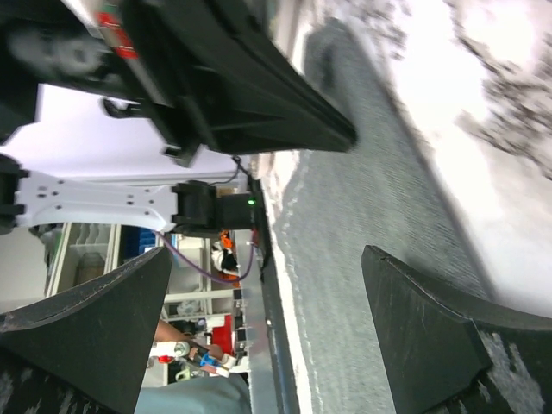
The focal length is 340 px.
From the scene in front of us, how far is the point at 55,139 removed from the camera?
0.721 metres

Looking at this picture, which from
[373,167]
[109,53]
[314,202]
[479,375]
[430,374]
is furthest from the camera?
[314,202]

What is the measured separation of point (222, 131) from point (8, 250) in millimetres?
2701

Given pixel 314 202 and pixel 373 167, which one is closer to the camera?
pixel 373 167

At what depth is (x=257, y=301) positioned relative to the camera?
65.9 cm

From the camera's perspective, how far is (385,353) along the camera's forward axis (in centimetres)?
12.0

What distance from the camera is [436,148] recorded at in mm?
130

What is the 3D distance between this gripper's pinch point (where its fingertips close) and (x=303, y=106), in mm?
79

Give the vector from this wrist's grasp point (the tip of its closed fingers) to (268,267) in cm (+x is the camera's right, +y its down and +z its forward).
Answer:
(-0.9, 7.1, 37.4)

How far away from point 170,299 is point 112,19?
2210 mm

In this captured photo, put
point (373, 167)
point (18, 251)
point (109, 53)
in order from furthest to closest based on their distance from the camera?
point (18, 251) → point (373, 167) → point (109, 53)

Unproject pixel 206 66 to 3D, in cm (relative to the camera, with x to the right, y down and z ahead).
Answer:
(-3.4, -6.7, 16.0)

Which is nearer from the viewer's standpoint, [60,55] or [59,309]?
[59,309]

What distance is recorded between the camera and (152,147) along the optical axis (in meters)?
0.811

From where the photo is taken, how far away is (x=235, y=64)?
155 mm

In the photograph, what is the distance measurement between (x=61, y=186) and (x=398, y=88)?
44.2 centimetres

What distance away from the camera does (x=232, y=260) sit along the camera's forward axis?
234.2 centimetres

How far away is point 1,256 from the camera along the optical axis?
220.2 centimetres

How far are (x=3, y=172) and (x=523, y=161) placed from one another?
1.642ft

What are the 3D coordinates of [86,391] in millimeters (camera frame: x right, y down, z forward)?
(-49, 46, 85)

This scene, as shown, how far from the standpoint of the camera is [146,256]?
130mm

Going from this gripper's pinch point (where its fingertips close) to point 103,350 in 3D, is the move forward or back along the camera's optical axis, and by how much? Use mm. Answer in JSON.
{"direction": "back", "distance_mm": 56}

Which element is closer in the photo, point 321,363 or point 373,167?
point 373,167

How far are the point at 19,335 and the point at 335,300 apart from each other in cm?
20.2

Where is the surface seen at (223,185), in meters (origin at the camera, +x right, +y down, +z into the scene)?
(-0.147, -0.064, 0.912)

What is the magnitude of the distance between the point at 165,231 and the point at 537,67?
50.2cm

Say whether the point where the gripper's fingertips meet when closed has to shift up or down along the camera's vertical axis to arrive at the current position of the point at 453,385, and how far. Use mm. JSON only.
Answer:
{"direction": "down", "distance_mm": 19}
